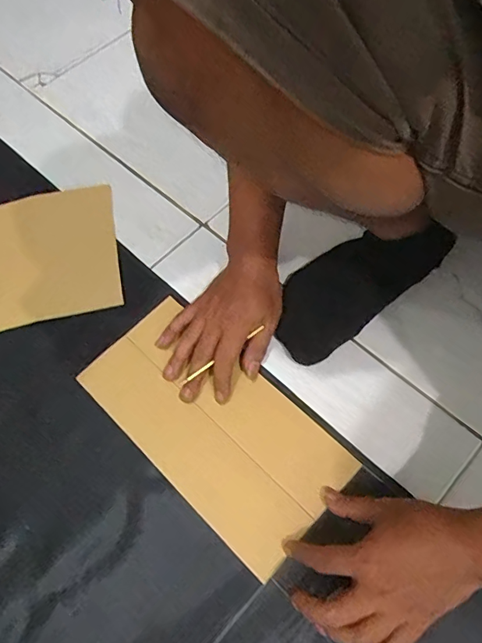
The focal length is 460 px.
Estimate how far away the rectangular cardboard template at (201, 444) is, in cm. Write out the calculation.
Endpoints: (122, 336), (311, 524)
Actual span ≈ 27.5 cm
Span in the image = sqrt((311 - 122)^2 + (524 - 336)^2) = 267 px
Distance = focal length * actual span / span in the image = 460 * 27.5 / 267 = 47.4 cm
